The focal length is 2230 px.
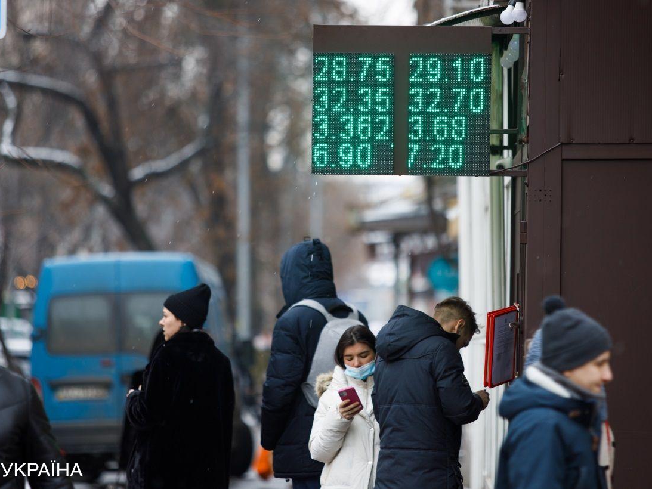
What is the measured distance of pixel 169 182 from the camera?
6231 centimetres

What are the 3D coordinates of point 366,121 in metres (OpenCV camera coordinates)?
(0.23, -0.69, 12.56)

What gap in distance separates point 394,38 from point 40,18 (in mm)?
16644

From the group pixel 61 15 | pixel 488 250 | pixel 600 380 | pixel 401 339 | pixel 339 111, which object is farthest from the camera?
pixel 61 15

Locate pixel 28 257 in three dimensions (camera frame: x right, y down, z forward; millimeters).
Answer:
(-7757, 350, 58288)

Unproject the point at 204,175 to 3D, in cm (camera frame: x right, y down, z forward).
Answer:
(-293, -166, 5376)

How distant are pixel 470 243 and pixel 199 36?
91.0 feet

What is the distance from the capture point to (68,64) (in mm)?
45994

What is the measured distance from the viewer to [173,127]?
5204 cm

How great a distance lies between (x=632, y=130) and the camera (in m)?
11.8

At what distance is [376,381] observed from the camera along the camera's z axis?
36.0 ft

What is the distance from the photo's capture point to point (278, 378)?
12733mm

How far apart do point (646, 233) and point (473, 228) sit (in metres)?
9.02

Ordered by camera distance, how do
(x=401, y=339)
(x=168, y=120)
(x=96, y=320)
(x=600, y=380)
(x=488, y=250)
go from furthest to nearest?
(x=168, y=120) > (x=96, y=320) > (x=488, y=250) > (x=401, y=339) > (x=600, y=380)

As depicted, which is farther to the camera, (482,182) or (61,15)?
(61,15)

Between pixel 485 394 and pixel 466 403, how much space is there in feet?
2.13

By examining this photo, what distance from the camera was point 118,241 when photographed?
64333 millimetres

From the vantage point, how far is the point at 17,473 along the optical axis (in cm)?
863

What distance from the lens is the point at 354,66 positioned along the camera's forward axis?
12595 mm

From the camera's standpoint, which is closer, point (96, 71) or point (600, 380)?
point (600, 380)

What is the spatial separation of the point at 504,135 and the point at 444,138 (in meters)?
2.70

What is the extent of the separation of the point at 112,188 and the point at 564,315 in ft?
113

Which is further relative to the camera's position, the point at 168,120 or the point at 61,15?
the point at 168,120
